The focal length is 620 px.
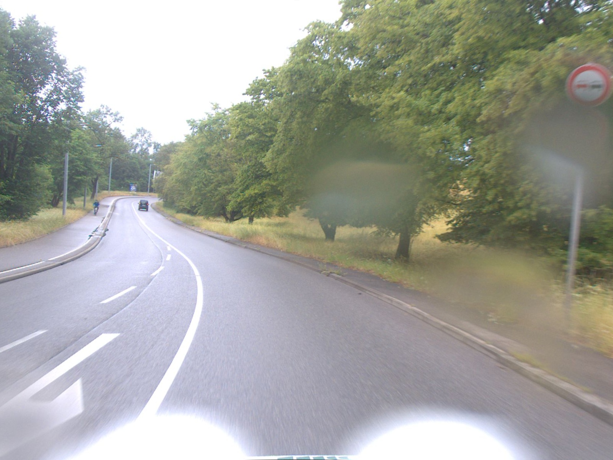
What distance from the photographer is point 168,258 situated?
24.4 metres

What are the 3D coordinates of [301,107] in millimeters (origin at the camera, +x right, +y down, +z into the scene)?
(-199, -4561, 24223)

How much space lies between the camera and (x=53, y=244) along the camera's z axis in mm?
28382

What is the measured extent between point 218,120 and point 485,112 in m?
58.6

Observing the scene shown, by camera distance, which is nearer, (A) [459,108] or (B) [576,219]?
(B) [576,219]

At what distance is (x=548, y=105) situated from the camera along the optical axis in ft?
36.5

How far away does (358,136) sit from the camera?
22650 millimetres

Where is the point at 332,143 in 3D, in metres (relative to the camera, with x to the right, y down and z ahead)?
(1.02, -3.26, 24.60)

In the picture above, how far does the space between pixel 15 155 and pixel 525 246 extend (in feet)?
140

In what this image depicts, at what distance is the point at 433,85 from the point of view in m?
16.6

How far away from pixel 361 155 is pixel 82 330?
1495 cm

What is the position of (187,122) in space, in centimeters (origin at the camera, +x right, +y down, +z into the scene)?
(-1358, -1170, 7049)

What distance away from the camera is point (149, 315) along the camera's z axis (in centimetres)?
1044

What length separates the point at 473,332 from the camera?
28.3 feet

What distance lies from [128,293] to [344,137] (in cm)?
1330

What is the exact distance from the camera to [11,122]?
1633 inches

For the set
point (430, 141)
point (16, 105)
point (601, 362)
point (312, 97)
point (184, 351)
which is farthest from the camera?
point (16, 105)

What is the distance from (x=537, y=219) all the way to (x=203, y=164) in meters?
58.5

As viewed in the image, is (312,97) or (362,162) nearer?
(362,162)

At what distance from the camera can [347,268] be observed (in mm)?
20544

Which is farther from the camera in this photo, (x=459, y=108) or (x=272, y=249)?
(x=272, y=249)

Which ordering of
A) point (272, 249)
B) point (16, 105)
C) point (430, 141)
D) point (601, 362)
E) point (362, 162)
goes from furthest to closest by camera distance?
point (16, 105) > point (272, 249) > point (362, 162) > point (430, 141) > point (601, 362)

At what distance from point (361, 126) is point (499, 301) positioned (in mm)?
12950
